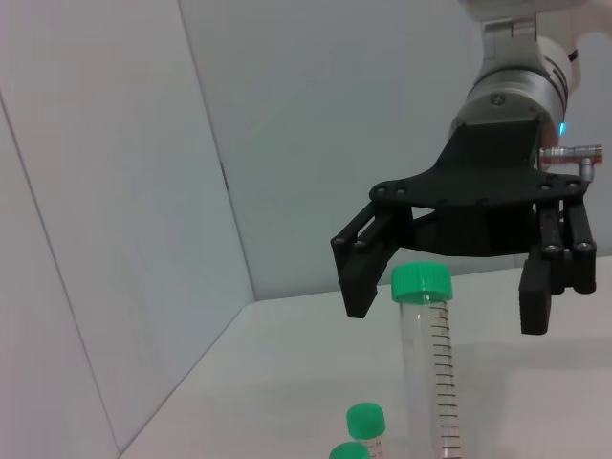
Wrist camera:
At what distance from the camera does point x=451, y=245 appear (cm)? 30.8 centimetres.
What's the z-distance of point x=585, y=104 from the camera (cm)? 74.9 centimetres.
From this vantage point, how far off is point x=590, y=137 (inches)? 29.9 inches.
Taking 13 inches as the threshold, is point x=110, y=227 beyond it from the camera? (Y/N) Y.
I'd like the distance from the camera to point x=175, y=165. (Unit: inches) 29.2 inches.
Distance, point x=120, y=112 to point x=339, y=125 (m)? 0.310 metres.
